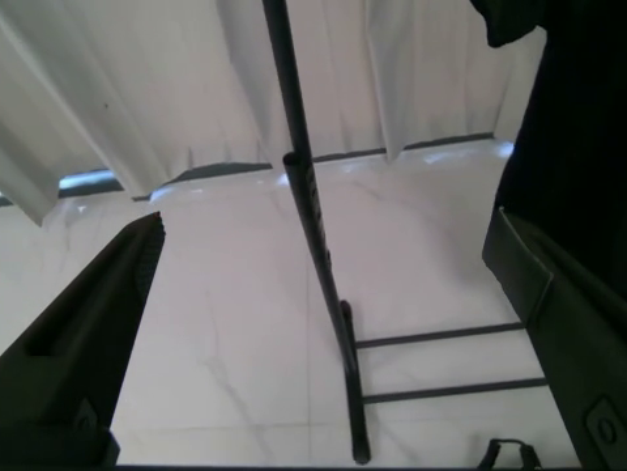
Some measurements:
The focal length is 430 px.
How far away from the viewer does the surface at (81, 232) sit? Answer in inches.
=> 60.1
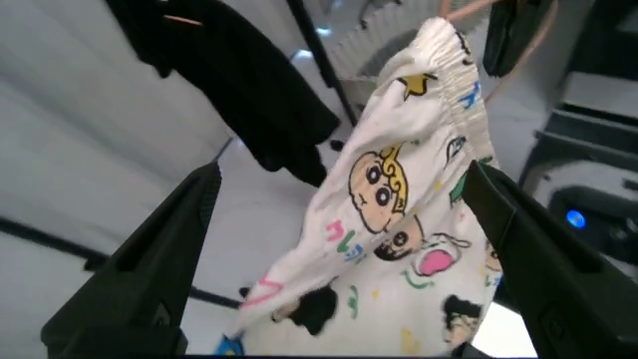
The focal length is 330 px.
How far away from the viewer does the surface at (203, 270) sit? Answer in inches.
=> 55.2
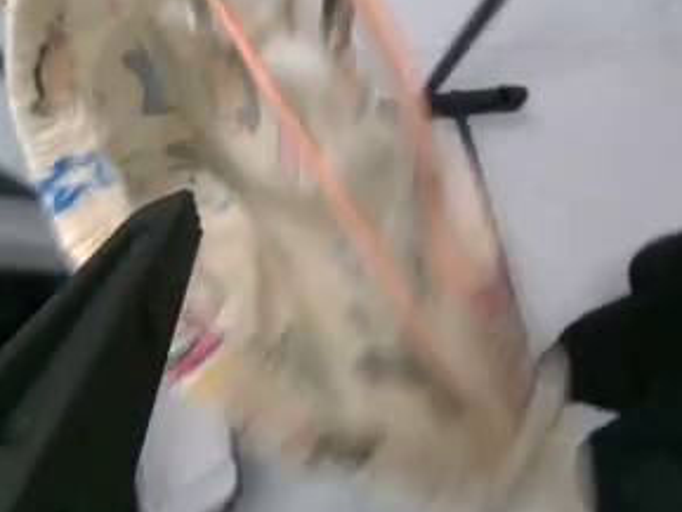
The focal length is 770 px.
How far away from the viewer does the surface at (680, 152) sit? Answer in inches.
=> 53.5
